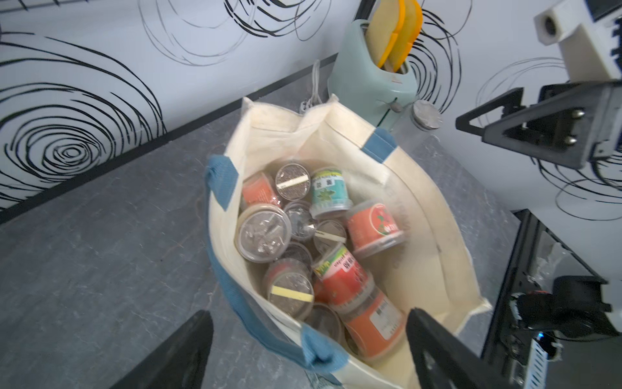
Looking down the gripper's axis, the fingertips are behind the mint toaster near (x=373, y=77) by 40.7 centimeters.
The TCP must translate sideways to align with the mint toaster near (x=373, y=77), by 12.4 centimeters right.
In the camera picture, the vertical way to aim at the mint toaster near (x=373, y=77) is up.
